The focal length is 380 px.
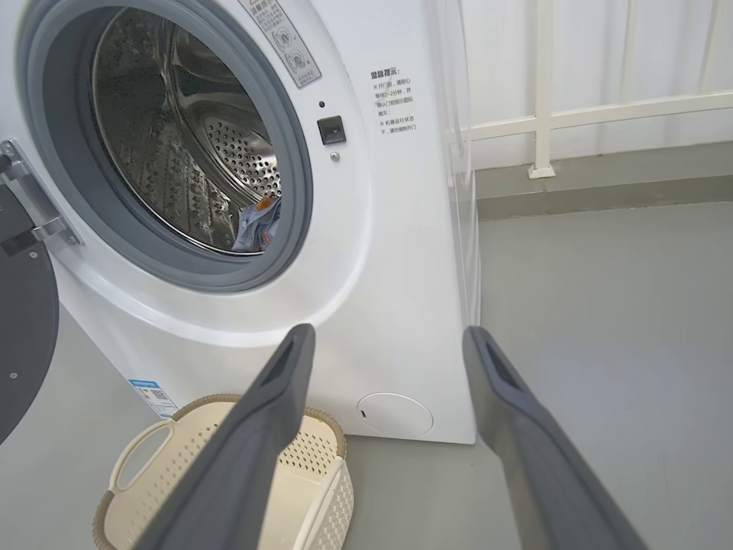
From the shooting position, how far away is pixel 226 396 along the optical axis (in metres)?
0.53

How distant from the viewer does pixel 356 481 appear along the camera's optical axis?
508 mm

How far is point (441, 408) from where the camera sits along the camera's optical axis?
0.46m

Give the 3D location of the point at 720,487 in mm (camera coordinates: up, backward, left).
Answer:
(-239, -396, -398)

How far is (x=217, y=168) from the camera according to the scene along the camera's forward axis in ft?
2.35

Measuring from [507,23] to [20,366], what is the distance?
1106mm

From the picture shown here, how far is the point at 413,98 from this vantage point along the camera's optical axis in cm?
27.3

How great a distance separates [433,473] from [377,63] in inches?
18.81

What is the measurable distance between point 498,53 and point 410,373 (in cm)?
85.4

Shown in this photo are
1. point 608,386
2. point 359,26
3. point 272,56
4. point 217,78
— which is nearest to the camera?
point 359,26

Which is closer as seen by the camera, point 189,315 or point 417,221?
point 417,221

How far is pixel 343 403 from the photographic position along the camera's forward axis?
503 mm

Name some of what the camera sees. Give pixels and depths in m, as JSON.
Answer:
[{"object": "round filter cap", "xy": [393, 415], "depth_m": 0.489}, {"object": "washing machine door", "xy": [2, 328], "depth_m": 0.410}]

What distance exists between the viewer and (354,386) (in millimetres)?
477

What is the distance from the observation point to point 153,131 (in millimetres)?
615

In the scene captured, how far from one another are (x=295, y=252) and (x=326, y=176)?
100mm

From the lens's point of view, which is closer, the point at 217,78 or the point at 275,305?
the point at 275,305

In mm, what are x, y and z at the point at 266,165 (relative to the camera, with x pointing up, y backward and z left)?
(204, -705, 186)
